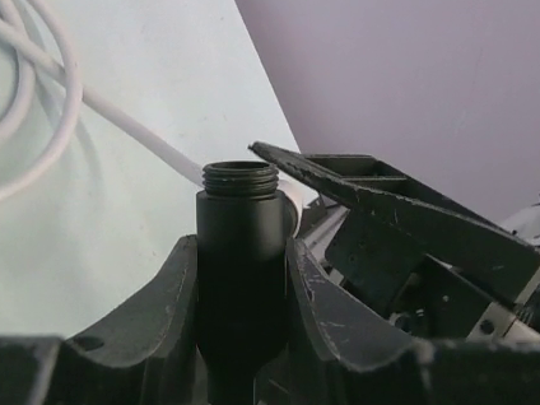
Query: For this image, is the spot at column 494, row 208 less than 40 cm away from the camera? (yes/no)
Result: No.
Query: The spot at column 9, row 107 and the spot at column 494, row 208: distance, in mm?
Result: About 687 mm apart.
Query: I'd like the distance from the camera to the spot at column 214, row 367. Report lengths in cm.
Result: It's about 12.9 cm away.
